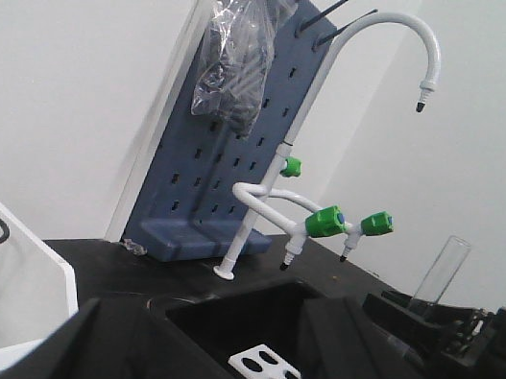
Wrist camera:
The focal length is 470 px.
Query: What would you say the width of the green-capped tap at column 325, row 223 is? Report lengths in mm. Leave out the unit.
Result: 37
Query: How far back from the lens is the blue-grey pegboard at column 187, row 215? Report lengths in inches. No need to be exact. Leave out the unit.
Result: 38
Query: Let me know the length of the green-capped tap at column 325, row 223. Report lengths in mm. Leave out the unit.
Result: 54
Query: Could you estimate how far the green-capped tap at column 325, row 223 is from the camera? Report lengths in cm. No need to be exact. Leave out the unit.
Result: 67
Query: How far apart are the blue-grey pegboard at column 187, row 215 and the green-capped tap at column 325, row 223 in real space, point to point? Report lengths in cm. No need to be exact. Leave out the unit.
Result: 36
